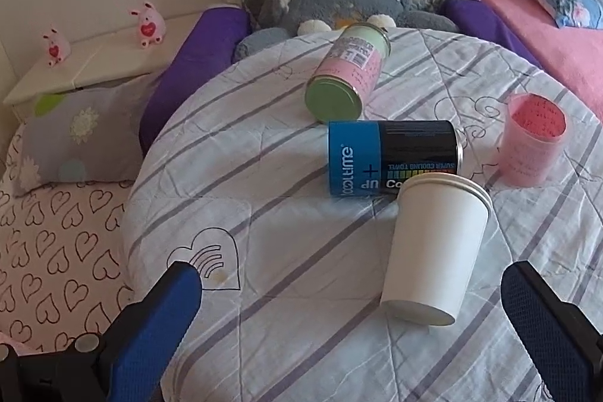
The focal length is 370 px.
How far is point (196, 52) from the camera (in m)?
0.842
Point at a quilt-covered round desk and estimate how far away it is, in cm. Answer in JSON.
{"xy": [298, 363], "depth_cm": 22.5}
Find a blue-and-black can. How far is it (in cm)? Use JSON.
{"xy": [393, 156], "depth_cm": 29.4}
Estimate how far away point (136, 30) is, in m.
1.249
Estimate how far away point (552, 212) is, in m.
0.303
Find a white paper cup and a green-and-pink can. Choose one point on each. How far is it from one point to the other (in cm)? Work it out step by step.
White paper cup: pixel (437, 247), depth ≈ 23.3 cm
Green-and-pink can: pixel (348, 75), depth ≈ 36.7 cm
Difference across the image ≈ 15.6 cm
Depth difference = 36.7 - 23.3 = 13.4 cm
Distance = √(difference across the image² + depth difference²) = √(15.6² + 13.4²) = 20.6 cm
